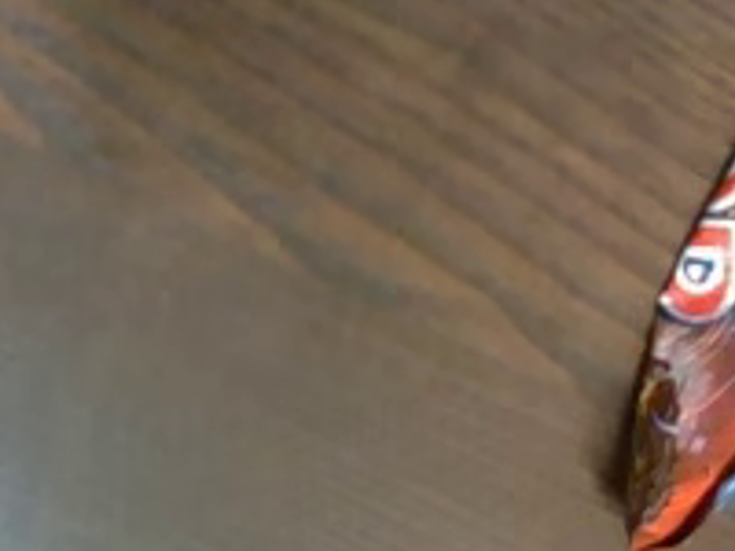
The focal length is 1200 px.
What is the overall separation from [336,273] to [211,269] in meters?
0.03

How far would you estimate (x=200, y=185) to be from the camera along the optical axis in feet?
1.04

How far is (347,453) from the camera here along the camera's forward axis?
32.9cm

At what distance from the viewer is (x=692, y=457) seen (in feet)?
1.08

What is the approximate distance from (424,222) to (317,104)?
0.04 metres

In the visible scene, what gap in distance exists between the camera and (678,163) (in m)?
0.35

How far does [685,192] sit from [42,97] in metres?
0.18

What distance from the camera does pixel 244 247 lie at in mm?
320

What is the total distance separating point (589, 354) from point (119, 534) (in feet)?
0.46

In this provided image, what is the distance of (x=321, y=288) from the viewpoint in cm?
32.6

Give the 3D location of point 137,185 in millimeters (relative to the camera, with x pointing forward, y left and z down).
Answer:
(312, 61, -24)

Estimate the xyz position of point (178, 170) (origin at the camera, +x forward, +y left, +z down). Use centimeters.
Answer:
(31.5, 5.1, -2.8)

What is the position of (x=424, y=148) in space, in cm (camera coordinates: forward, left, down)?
(33.4, -1.4, -3.4)

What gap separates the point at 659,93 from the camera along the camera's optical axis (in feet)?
1.16

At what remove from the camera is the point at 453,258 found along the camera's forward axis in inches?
13.25

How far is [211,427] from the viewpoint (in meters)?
0.32
